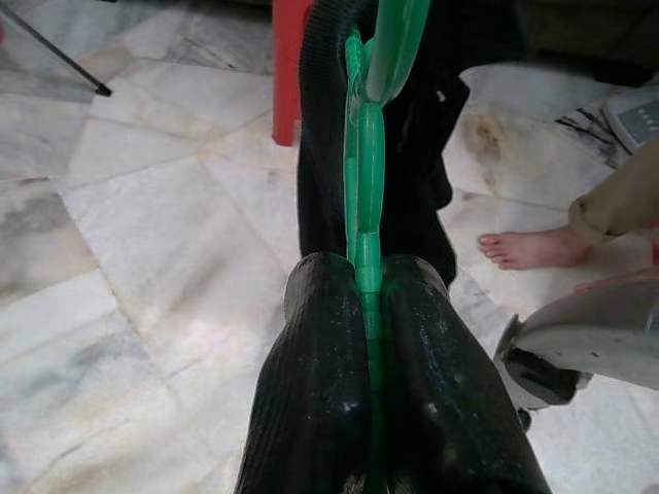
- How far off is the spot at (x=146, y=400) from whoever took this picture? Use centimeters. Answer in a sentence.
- The estimated depth of the spot at (x=146, y=400) from the camera is 79.4 cm.
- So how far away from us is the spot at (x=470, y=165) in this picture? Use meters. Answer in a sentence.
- From where the picture was taken, the spot at (x=470, y=165) is about 1.089 m away.
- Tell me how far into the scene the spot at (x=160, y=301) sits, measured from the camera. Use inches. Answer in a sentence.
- The spot at (x=160, y=301) lies at roughly 34.5 in from the camera.
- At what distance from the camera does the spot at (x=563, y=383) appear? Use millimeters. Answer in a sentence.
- The camera sees the spot at (x=563, y=383) at a depth of 425 mm.
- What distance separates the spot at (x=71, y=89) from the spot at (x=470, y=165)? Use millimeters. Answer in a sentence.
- A string stretched from the spot at (x=71, y=89) to the spot at (x=470, y=165) would measure 1081 mm.
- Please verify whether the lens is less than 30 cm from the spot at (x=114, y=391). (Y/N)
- N
